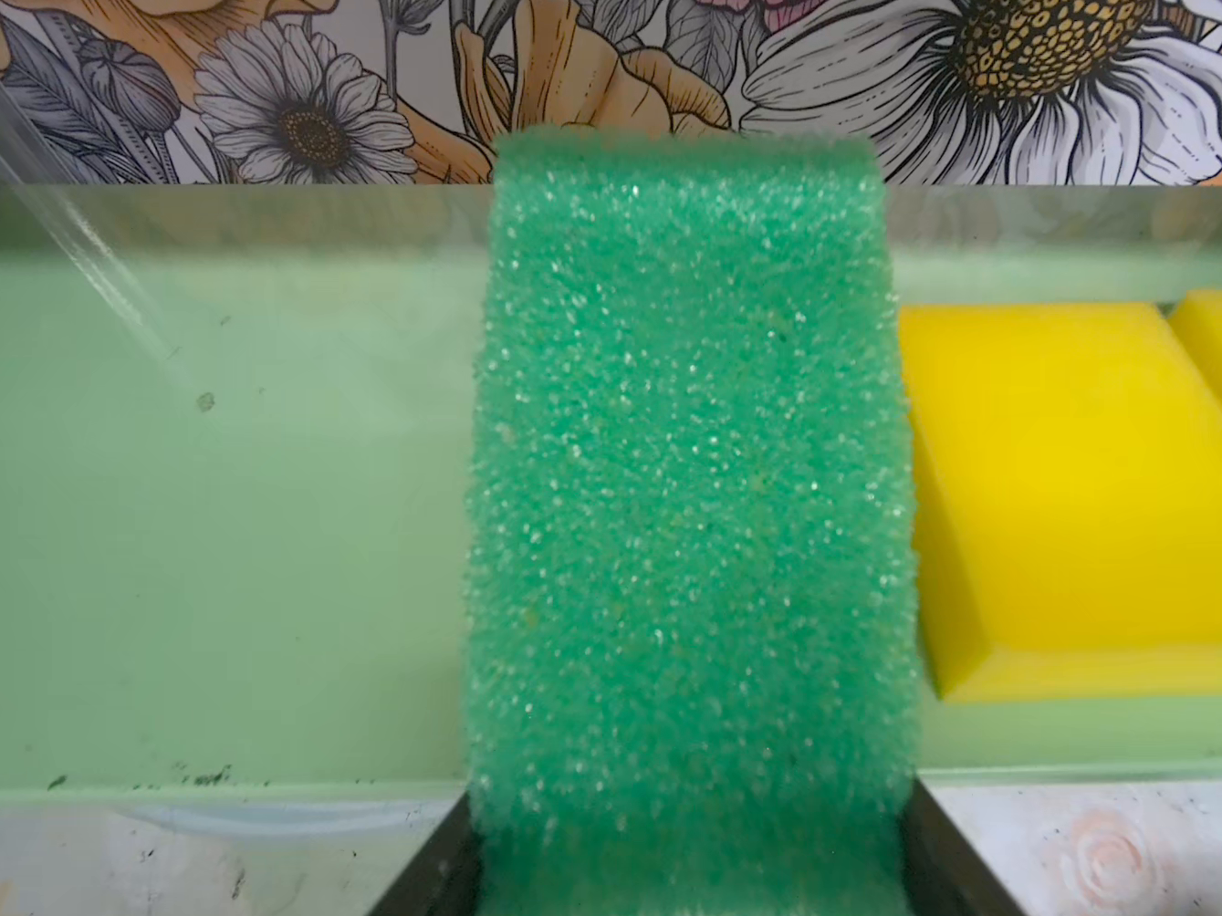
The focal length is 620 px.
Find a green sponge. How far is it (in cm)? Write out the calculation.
Position in the image: (688, 490)
Opposite edges: (471, 544), (913, 548)
Size in the image = √((913 - 471)² + (548 - 544)²) = 442 px
Actual size ≈ 6.1 cm
Depth = focal length × actual size / size in the image = 620 × 6.1 / 442 = 8.6 cm
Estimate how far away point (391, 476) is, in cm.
15.6
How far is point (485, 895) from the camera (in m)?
0.078
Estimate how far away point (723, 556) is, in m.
0.085
